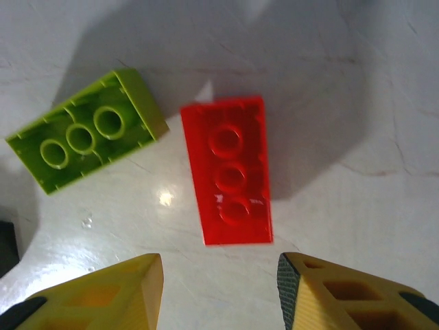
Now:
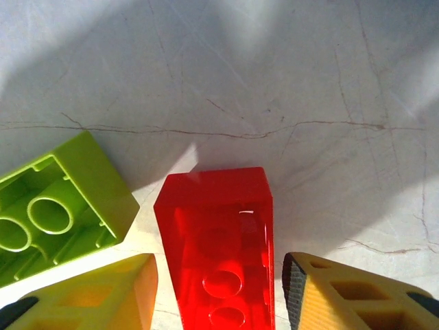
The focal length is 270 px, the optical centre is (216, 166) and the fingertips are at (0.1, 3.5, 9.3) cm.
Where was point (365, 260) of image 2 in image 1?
[351, 182]
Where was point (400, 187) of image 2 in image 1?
[374, 113]
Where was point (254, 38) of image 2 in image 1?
out of view
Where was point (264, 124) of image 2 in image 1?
[262, 62]
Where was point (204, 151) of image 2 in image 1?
[217, 84]
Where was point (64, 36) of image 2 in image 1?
[122, 3]
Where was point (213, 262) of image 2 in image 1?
[224, 161]
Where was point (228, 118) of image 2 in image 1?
[235, 58]
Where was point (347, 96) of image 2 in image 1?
[323, 37]
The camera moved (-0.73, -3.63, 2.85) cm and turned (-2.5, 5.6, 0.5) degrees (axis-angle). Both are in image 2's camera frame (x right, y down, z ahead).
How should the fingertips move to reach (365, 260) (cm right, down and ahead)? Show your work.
Same point in image 1: (351, 182)
Lens distortion: small
Without the rotation = (351, 182) rotated by (2.5, -5.6, -0.5) degrees = (319, 169)
Disparity in y = 169 − 260 = -91 px
Pixels from centre = 169 − 166 = 3 px
Depth = (focal length × move down − pixels from centre × move ahead) / disparity = (270 × (-3.63) − 3 × 2.85) / (-91) = (-980.1 − 8.55) / (-91) = -988.65 / (-91) = 10.9 cm
Right of the camera = (x − centre x) × depth / focal length = (365 − 216) × 10.9 / 270 = 6.0 cm
Down from the camera = (y − centre y) × depth / focal length = (260 − 166) × 10.9 / 270 = 3.8 cm
From the fingertips = (right, down, depth) − fingertips = (6.0, 3.8, 10.9) − (0.1, 3.5, 9.3) = (5.9, 0.3, 1.6) cm
Between the fingers? no
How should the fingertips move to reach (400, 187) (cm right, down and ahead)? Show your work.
Same point in image 1: (374, 113)
Lens distortion: small
Without the rotation = (374, 113) rotated by (2.5, -5.6, -0.5) degrees = (341, 102)
Disparity in y = 102 − 187 = -85 px
Pixels from centre = 102 − 166 = -64 px
Depth = (focal length × move down − pixels from centre × move ahead) / disparity = (270 × (-3.63) − (-64) × 2.85) / (-85) = (-980.1 − (-182.4)) / (-85) = -797.7 / (-85) = 9.4 cm
Right of the camera = (x − centre x) × depth / focal length = (400 − 216) × 9.4 / 270 = 6.4 cm
Down from the camera = (y − centre y) × depth / focal length = (187 − 166) × 9.4 / 270 = 0.7 cm
From the fingertips = (right, down, depth) − fingertips = (6.4, 0.7, 9.4) − (0.1, 3.5, 9.3) = (6.3, -2.8, 0.1) cm
Between the fingers? no
